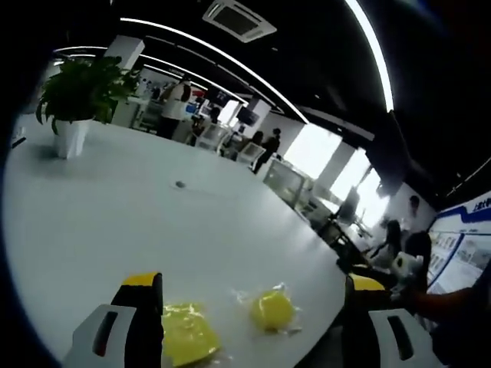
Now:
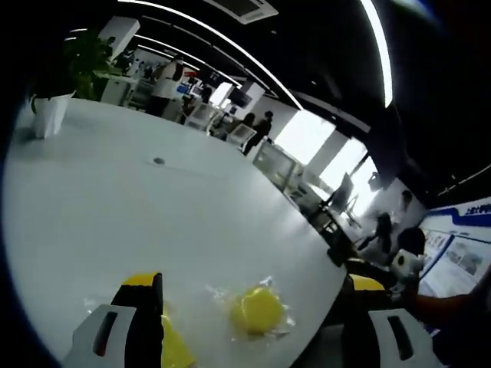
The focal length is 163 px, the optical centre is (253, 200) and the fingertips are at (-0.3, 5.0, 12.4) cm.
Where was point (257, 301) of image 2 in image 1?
[272, 302]
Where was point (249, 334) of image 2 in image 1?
[266, 330]
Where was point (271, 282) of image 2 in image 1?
[284, 287]
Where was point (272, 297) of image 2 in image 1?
[285, 299]
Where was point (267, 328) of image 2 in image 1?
[281, 324]
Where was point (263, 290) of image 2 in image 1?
[277, 293]
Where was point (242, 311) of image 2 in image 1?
[261, 310]
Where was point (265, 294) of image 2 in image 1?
[279, 296]
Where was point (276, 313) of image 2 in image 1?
[289, 313]
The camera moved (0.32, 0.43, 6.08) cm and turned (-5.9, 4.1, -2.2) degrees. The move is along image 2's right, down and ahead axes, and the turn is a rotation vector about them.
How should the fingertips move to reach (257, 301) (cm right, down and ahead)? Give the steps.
Match in image 1: (272, 302)
Lens distortion: too large to triangulate
Estimated depth ≈ 21.5 cm
Right of the camera ≈ 0.5 cm
Down from the camera ≈ 15.5 cm
Offset = (right, down, depth) - fingertips = (0.5, 15.5, 21.5) - (-0.3, 5.0, 12.4) = (0.8, 10.5, 9.1) cm
If I closed now, would that point be between the fingertips? no
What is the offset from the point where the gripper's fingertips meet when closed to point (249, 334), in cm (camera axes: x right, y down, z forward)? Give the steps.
Match in image 1: (266, 330)
Lens distortion: significant, but it mostly cancels in the depth
Without the rotation = (266, 330) rotated by (5.9, -4.1, 2.2) degrees = (249, 304)
Parallax in y = 304 - 334 = -30 px
Pixels from centre = 304 - 200 = 104 px
Depth = (focal length * move down - pixels from centre * move ahead) / parallax = (163 * 0.43 - 104 * 6.08) / (-30) = (70.09 - 632.32) / (-30) = -562.23 / (-30) = 18.7 cm
Right of the camera ≈ -0.6 cm
Down from the camera ≈ 20.7 cm
Offset = (right, down, depth) - fingertips = (-0.6, 20.7, 18.7) - (-0.3, 5.0, 12.4) = (-0.3, 15.7, 6.3) cm
If I closed now, would that point be between the fingertips? no
